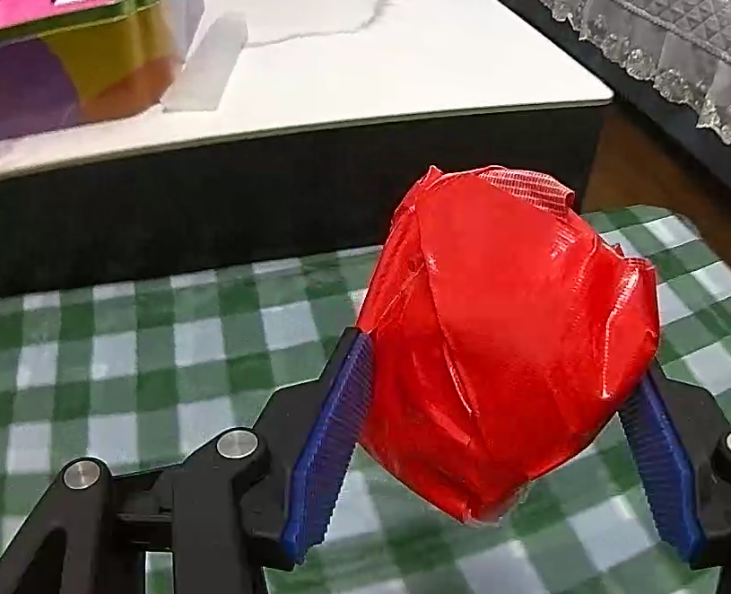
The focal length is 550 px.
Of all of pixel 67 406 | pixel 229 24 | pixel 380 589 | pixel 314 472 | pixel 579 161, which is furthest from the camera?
pixel 229 24

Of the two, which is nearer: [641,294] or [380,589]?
[641,294]

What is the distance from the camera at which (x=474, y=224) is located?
0.110m

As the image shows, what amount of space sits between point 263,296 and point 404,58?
0.190 m

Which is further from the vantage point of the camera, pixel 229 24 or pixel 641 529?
pixel 229 24

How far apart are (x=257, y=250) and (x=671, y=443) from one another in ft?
1.013

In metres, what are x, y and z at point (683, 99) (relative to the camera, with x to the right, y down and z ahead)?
(0.580, -0.357, 0.848)

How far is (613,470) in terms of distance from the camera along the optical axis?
0.250 metres

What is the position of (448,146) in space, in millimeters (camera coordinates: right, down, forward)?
(50, -92, 327)

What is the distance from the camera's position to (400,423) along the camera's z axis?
0.379ft

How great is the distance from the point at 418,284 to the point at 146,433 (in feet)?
0.748

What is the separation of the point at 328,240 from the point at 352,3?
25.5 cm

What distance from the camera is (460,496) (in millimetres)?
110

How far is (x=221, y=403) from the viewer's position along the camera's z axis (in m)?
0.294

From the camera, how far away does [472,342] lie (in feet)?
0.331

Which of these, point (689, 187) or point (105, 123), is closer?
point (105, 123)

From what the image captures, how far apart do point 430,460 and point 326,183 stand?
245 mm

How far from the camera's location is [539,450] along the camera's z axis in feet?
0.316

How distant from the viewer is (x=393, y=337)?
0.379 ft

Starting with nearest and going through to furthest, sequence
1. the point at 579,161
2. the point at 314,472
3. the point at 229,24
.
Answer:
the point at 314,472, the point at 579,161, the point at 229,24

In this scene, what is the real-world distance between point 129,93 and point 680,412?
32.8cm

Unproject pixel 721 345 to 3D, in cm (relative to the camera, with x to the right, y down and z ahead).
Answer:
(21.6, 3.9, 29.1)

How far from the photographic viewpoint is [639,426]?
9.3 centimetres
